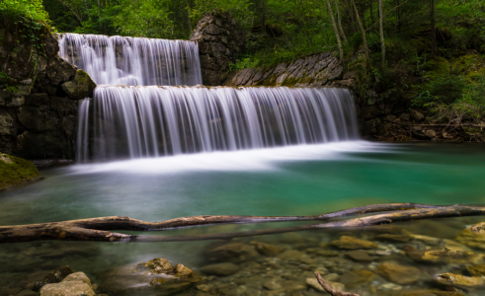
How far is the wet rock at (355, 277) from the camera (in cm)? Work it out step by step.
Edge pixels: (341, 282), (372, 272)
Actual size ≈ 25.3 cm
Size in pixels = √((372 − 341)² + (282 − 272)²) = 33 px
Focal length ≈ 300 px
Depth = focal length × actual size / size in pixels = 300 × 25.3 / 33 = 230.0 cm
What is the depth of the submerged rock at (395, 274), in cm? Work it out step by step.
Edge pixels: (375, 268), (419, 278)
Actual size ≈ 34.7 cm
Size in pixels = √((419 − 375)² + (278 − 268)²) = 45 px
Depth = focal length × actual size / size in pixels = 300 × 34.7 / 45 = 231.3 cm
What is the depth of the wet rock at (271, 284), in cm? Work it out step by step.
Edge pixels: (262, 286), (280, 283)
Actual size ≈ 13.6 cm
Size in pixels = √((280 − 262)² + (286 − 283)²) = 18 px
Depth = focal length × actual size / size in pixels = 300 × 13.6 / 18 = 226.7 cm
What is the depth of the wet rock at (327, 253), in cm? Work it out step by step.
Edge pixels: (315, 252), (338, 254)
Actual size ≈ 21.0 cm
Size in pixels = √((338 − 315)² + (254 − 252)²) = 23 px
Depth = focal length × actual size / size in pixels = 300 × 21.0 / 23 = 273.9 cm
